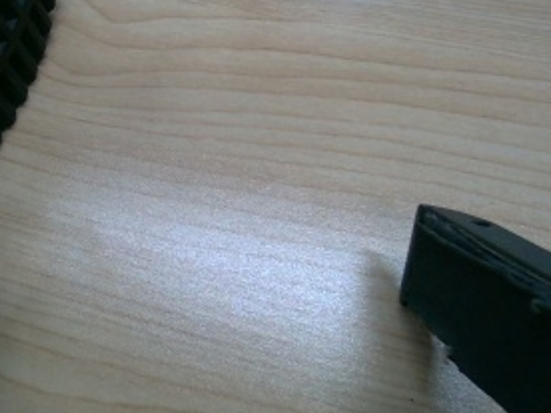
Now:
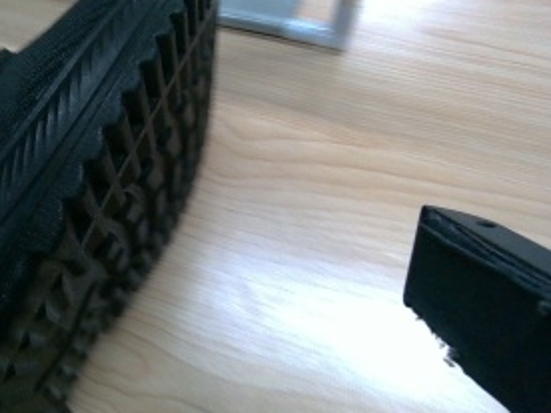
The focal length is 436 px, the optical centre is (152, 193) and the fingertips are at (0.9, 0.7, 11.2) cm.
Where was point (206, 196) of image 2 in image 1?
[49, 103]
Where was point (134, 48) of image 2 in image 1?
out of view
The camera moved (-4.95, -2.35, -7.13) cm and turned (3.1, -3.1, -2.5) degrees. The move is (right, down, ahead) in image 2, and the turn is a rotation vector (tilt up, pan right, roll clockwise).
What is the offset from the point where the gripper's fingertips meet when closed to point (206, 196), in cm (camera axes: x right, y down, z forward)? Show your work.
Match in image 1: (49, 103)
Lens distortion: small
Without the rotation = (49, 103) rotated by (-3.1, 3.1, 2.5) degrees = (78, 124)
Shift in x = 78 - 206 = -128 px
Pixels from centre = 78 - 152 = -74 px
Depth = (focal length × move right - pixels from centre × move ahead) / shift = (436 × (-4.95) - (-74) × (-7.13)) / (-128) = (-2158.2 - 527.62) / (-128) = -2685.82 / (-128) = 21.0 cm
Right of the camera = (x - centre x) × depth / focal length = (206 - 152) × 21.0 / 436 = 2.6 cm
Down from the camera = (y - centre y) × depth / focal length = (196 - 193) × 21.0 / 436 = 0.1 cm
Offset = (right, down, depth) - fingertips = (2.6, 0.1, 21.0) - (0.9, 0.7, 11.2) = (1.7, -0.6, 9.8) cm
If I closed now, would that point be between the fingertips? no
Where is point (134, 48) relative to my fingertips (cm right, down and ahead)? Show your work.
Match in image 1: out of view, so can't triangulate
Depth by eye ≈ 13.3 cm
Right of the camera = (x - centre x) × depth / focal length = (134 - 152) × 13.3 / 436 = -0.5 cm
Down from the camera = (y - centre y) × depth / focal length = (48 - 193) × 13.3 / 436 = -4.4 cm
Offset = (right, down, depth) - fingertips = (-0.5, -4.4, 13.3) - (0.9, 0.7, 11.2) = (-1.4, -5.1, 2.1) cm
If I closed now, would that point be between the fingertips? no
